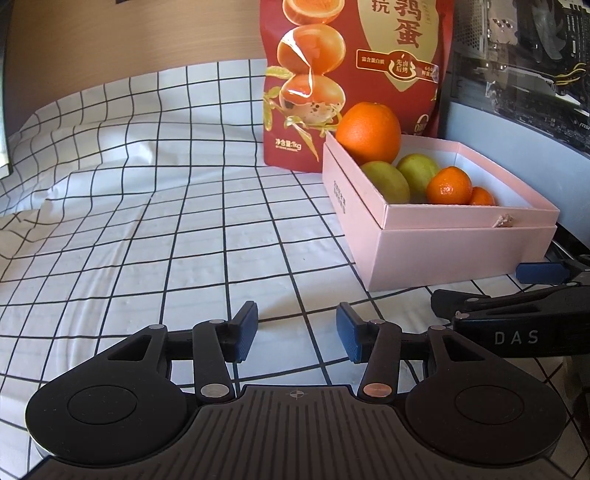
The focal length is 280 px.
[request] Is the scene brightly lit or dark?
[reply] Brightly lit
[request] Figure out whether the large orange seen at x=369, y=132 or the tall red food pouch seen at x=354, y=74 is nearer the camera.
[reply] The large orange.
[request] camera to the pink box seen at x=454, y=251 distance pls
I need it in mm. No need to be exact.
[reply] 171 millimetres.
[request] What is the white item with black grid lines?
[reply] A checked cloth
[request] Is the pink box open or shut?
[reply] Open
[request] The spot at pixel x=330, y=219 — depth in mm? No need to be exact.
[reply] 265 millimetres.
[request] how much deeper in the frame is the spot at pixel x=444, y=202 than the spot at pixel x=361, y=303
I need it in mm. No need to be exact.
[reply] 39 millimetres.
